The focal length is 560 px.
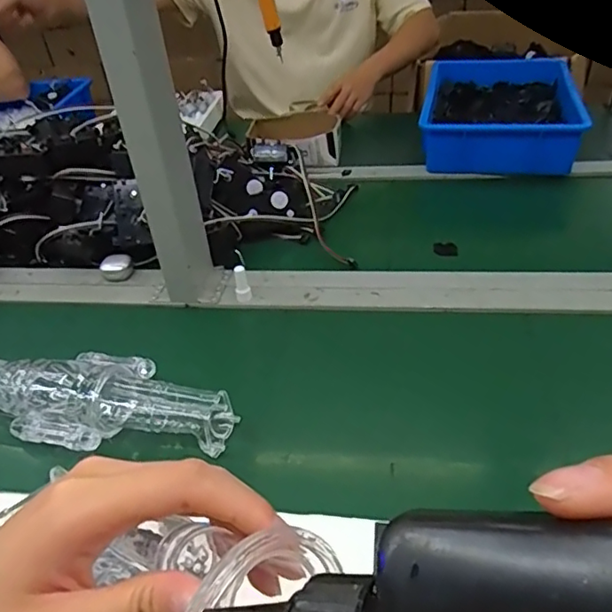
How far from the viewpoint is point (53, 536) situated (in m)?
0.180

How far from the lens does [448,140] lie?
0.964 meters

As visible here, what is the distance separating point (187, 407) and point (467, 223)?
649 millimetres

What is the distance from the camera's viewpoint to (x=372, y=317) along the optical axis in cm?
70.6

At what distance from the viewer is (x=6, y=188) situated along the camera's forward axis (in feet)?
2.840

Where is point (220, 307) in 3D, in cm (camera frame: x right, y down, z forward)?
(-11.6, 0.2, 76.2)

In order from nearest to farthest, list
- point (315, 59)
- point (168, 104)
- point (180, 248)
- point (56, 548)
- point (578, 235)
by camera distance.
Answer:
point (56, 548), point (168, 104), point (180, 248), point (578, 235), point (315, 59)

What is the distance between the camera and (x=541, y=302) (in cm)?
69.4

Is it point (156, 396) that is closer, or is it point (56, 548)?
point (56, 548)

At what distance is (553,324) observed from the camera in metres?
0.685

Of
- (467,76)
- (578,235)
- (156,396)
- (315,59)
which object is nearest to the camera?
(156,396)

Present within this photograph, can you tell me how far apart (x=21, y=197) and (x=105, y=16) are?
41.6cm

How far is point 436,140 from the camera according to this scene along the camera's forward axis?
3.186ft

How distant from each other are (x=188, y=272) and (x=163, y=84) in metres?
0.232

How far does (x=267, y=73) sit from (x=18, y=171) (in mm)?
846

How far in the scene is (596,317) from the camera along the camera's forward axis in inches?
26.71

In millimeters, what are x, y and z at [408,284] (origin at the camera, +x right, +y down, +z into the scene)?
(137, -29, 752)

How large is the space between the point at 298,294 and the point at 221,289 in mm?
109

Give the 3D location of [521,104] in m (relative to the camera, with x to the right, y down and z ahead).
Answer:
(0.445, -0.416, 1.161)

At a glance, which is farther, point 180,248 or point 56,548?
point 180,248

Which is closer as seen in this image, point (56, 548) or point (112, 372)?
point (56, 548)

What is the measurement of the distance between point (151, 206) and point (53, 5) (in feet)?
2.117

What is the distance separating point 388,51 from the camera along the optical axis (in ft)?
4.273
